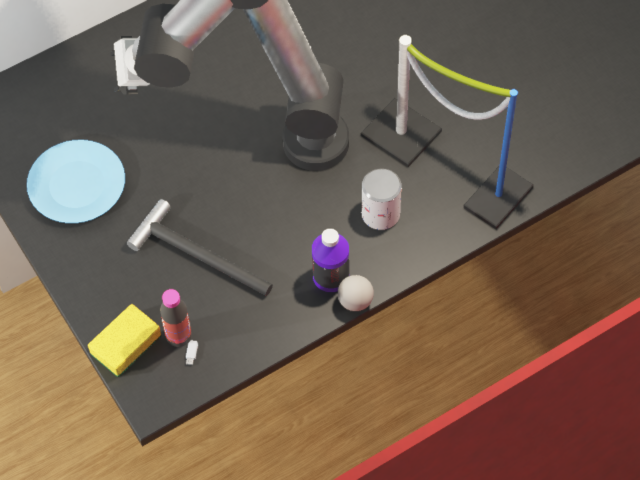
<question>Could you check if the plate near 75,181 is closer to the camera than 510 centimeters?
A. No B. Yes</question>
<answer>B. Yes</answer>
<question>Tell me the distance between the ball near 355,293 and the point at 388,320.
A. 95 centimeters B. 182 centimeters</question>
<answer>A. 95 centimeters</answer>
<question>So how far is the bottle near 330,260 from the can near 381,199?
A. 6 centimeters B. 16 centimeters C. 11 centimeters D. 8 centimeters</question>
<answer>B. 16 centimeters</answer>
